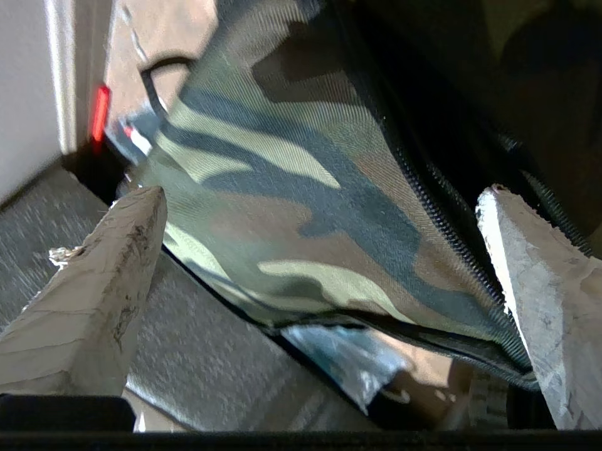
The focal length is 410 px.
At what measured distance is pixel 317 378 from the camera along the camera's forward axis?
845 millimetres

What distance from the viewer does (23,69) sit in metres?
0.41

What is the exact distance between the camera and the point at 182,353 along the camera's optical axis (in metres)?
0.72

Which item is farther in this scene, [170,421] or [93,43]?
[170,421]

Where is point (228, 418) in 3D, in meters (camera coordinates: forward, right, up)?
(0.734, -0.135, -0.356)

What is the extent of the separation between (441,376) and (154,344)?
51.0cm

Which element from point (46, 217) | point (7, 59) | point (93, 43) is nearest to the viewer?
point (7, 59)

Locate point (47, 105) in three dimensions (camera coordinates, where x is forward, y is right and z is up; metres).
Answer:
(0.508, -0.328, 0.155)

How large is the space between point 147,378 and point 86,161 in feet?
1.31

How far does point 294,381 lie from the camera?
816 mm

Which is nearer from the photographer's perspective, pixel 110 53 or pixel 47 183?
pixel 110 53

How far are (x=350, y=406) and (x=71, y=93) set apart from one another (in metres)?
0.78

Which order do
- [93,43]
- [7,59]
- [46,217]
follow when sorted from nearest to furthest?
[7,59] → [93,43] → [46,217]

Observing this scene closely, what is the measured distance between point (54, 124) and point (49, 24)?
0.707 feet

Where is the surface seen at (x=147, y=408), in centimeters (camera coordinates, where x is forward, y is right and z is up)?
(67.1, -26.2, -31.1)

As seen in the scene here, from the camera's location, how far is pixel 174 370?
0.71 metres

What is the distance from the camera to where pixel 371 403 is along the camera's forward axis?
825 millimetres

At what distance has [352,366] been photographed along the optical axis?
796 mm

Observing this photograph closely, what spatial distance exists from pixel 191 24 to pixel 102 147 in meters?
0.43

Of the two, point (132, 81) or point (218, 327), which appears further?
point (218, 327)

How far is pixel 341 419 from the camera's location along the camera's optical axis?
2.785 ft

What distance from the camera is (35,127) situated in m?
0.52

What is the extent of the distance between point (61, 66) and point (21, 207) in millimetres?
279
